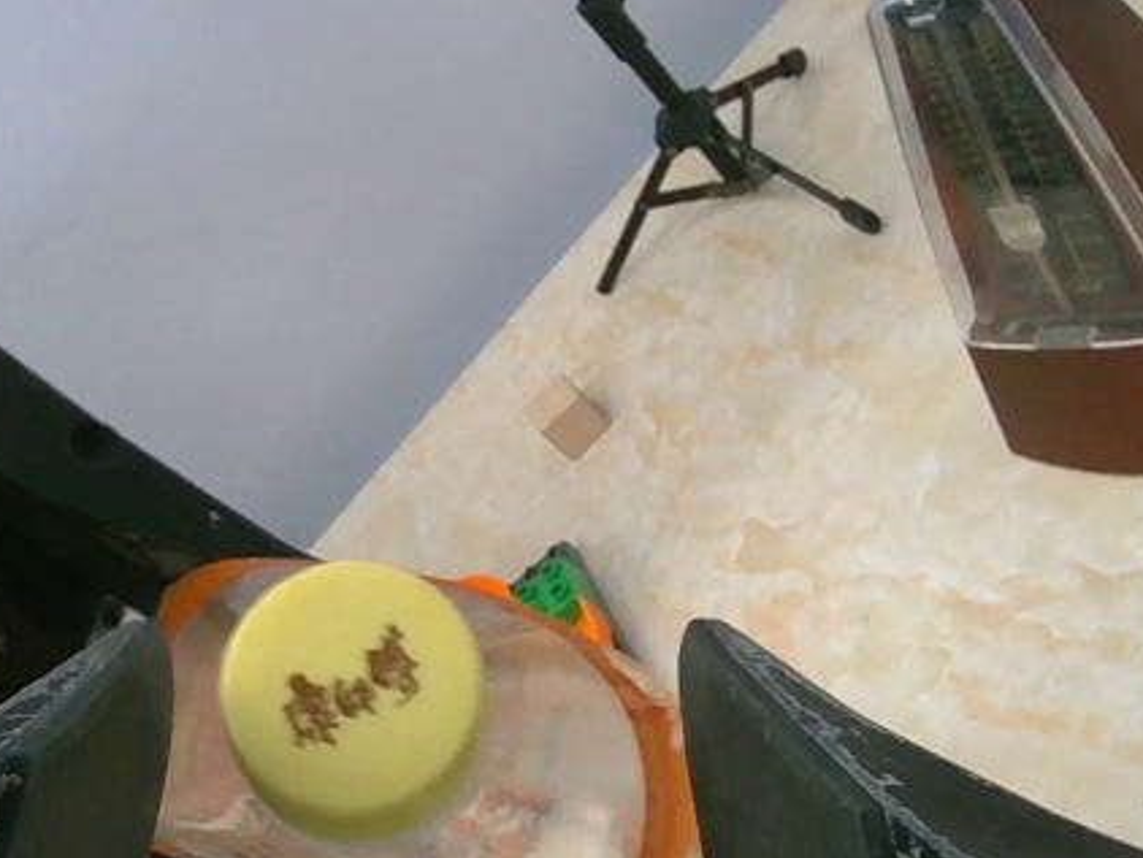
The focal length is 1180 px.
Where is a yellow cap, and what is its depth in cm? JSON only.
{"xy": [350, 675], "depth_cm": 12.5}
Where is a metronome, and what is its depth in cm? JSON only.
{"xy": [1122, 231], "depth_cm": 36.0}
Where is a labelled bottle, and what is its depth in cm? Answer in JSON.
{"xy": [429, 770], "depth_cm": 12.5}
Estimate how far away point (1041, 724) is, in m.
0.40
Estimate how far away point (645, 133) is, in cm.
85.4
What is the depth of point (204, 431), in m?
0.81
